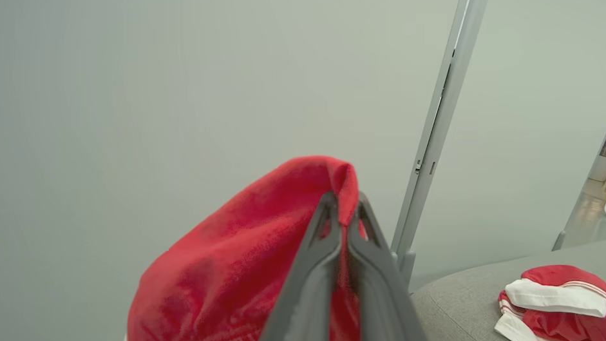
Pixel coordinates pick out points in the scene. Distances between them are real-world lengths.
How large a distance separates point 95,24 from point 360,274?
0.489 meters

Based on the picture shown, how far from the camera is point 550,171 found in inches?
40.94

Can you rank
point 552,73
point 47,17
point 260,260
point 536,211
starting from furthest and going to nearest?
point 536,211 → point 552,73 → point 47,17 → point 260,260

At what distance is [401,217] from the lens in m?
0.797

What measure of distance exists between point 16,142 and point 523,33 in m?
1.041

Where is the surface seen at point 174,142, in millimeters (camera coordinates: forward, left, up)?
(511, 199, 43)

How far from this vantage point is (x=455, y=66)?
706 mm

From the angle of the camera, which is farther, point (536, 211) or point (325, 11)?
point (536, 211)

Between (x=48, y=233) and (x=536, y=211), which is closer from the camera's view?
(x=48, y=233)

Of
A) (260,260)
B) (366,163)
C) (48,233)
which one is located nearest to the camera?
(260,260)

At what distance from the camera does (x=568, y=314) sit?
37.6cm

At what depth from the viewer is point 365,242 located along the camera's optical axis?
0.274 ft

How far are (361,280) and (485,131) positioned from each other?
2.945ft

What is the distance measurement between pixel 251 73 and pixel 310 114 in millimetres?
130

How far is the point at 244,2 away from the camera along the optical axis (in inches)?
18.96

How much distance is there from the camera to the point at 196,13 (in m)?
0.462

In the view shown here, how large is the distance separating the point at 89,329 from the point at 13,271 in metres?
0.157

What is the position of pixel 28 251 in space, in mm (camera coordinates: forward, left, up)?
(475, 402, -119)

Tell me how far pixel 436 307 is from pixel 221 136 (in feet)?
1.504

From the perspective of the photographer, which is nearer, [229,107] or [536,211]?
[229,107]

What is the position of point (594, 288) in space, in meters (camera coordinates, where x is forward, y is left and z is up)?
(0.388, -0.412, -0.167)

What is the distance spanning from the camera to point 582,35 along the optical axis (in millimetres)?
864

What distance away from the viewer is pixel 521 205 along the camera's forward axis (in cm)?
102.8
